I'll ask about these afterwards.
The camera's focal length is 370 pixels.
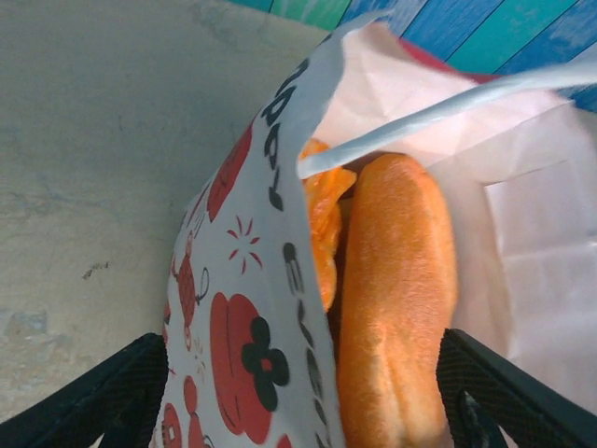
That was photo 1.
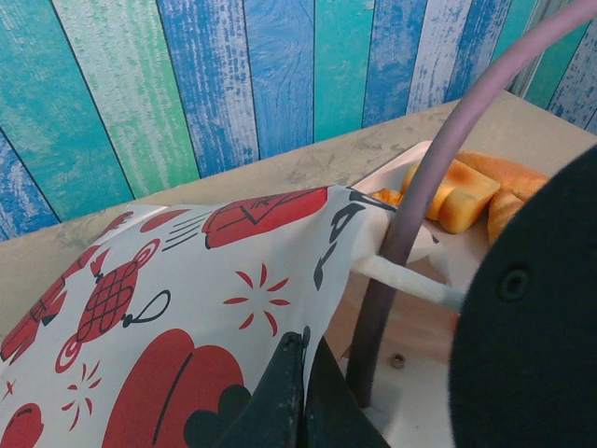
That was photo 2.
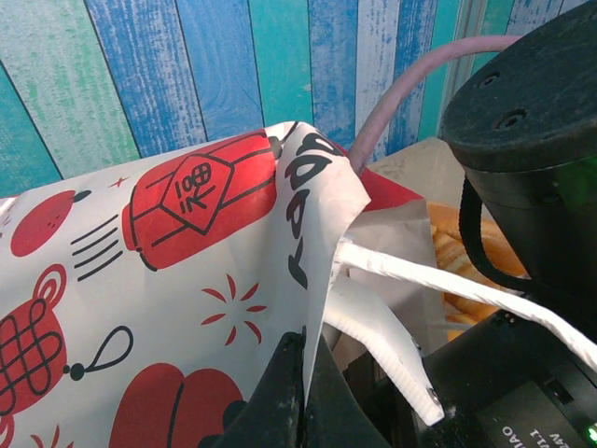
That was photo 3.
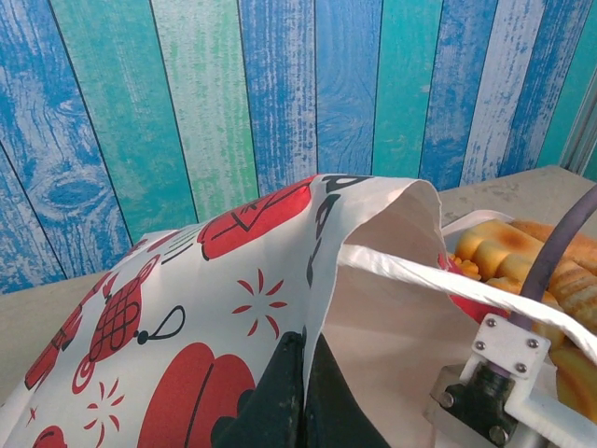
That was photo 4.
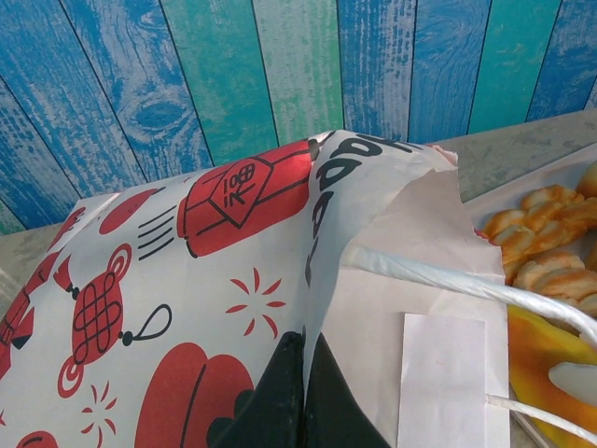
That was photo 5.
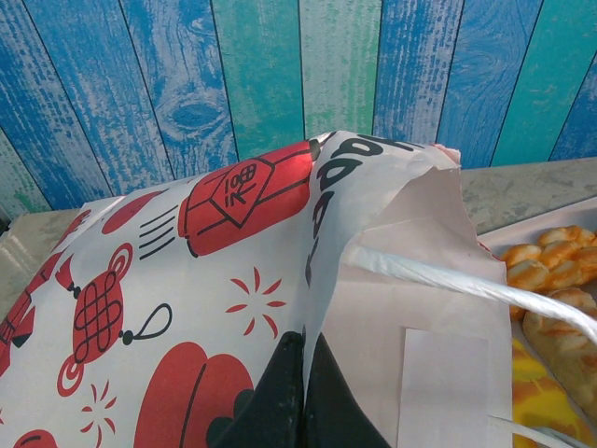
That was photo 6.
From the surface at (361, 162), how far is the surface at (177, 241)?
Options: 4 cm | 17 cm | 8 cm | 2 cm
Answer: 8 cm
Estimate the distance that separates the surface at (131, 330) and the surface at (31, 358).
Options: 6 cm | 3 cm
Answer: 6 cm
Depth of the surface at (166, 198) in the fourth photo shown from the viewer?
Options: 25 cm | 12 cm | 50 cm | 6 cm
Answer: 50 cm
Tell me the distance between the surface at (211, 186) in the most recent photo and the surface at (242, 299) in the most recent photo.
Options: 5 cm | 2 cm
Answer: 5 cm
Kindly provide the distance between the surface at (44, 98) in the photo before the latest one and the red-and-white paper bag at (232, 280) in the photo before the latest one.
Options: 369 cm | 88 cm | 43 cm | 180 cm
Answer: 43 cm
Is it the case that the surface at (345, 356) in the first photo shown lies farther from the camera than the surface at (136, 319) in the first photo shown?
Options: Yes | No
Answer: No
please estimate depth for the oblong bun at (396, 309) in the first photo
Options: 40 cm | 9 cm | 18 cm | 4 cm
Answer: 18 cm
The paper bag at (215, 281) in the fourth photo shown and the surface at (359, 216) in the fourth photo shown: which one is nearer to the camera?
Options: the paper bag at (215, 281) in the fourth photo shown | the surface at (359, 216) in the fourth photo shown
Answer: the surface at (359, 216) in the fourth photo shown
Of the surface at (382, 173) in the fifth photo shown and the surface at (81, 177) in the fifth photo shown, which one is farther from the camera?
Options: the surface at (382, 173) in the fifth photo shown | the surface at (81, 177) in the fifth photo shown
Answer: the surface at (81, 177) in the fifth photo shown
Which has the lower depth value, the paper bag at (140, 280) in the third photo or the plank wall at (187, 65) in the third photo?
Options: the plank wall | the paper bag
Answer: the paper bag
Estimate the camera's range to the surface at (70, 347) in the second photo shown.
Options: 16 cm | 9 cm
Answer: 16 cm
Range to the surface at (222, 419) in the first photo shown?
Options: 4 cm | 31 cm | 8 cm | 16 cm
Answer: 16 cm
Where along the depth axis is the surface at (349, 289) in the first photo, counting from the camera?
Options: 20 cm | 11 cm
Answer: 20 cm
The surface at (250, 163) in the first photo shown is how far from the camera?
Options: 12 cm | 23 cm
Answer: 12 cm
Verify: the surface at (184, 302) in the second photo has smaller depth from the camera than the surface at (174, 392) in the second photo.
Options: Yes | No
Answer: No
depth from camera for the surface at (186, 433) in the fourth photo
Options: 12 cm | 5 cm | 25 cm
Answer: 12 cm
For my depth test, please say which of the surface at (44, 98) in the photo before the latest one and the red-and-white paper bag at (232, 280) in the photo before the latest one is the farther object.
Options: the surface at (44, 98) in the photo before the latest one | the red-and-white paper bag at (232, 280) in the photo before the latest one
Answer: the surface at (44, 98) in the photo before the latest one
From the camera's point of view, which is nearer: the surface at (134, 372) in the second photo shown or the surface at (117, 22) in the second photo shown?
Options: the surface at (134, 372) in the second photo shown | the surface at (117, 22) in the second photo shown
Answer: the surface at (134, 372) in the second photo shown
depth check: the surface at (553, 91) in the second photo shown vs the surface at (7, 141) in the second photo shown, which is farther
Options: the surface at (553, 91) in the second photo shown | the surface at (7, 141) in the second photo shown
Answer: the surface at (553, 91) in the second photo shown
